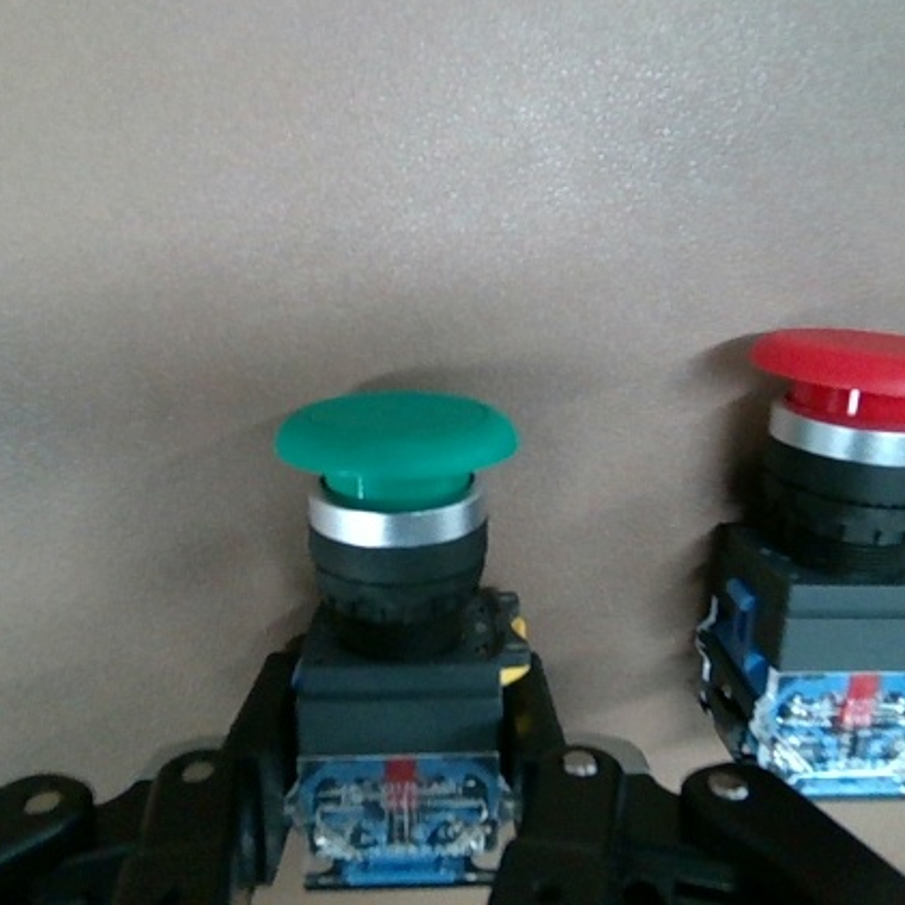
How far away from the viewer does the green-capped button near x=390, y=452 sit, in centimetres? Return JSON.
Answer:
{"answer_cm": 12.1}
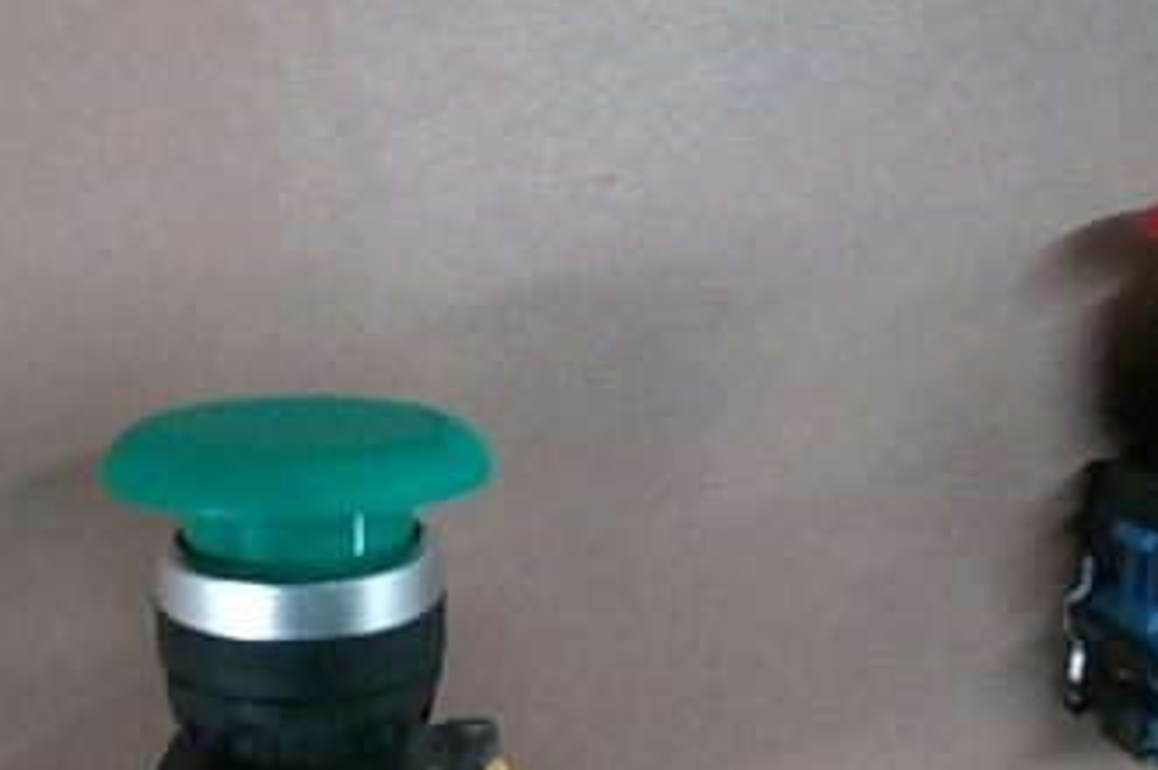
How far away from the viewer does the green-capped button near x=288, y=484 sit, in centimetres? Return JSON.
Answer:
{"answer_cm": 12.1}
